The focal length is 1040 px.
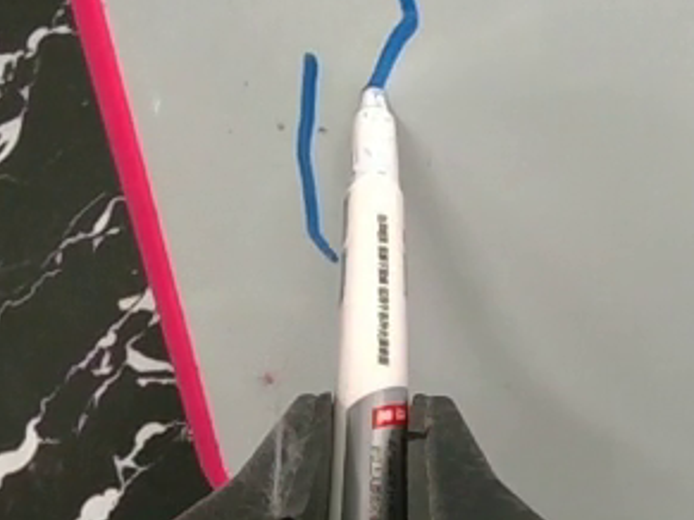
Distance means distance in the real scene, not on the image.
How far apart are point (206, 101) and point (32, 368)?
16.5cm

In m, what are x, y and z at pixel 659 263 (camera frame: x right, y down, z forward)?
(0.060, 0.001, 0.193)

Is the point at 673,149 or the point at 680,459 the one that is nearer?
the point at 673,149

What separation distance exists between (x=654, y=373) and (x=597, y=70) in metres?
0.066

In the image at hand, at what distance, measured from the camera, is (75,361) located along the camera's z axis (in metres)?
0.334

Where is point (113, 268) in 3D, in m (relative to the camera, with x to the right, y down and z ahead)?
(-0.076, 0.003, 0.345)

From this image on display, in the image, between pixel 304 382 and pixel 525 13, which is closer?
pixel 525 13

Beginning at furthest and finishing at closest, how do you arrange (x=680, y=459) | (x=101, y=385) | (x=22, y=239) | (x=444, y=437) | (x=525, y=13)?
(x=22, y=239) > (x=101, y=385) > (x=680, y=459) > (x=525, y=13) > (x=444, y=437)

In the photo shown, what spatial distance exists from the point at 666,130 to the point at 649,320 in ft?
0.135

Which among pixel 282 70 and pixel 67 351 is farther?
pixel 67 351

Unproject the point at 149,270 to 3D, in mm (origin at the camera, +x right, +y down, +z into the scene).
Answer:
(-43, 3, 230)

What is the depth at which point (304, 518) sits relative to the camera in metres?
0.101

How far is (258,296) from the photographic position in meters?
0.225

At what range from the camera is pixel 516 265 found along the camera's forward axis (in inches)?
7.98

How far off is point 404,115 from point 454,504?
107 mm

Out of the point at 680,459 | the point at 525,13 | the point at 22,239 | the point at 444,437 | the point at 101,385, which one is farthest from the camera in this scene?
the point at 22,239

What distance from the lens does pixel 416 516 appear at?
0.316ft

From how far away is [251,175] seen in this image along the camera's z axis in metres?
0.209

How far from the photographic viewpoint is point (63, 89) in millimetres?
381

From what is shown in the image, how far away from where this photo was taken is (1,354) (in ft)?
1.120

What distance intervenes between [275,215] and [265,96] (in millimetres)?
26

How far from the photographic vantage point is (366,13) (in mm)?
184

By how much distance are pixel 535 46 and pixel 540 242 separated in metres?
0.039
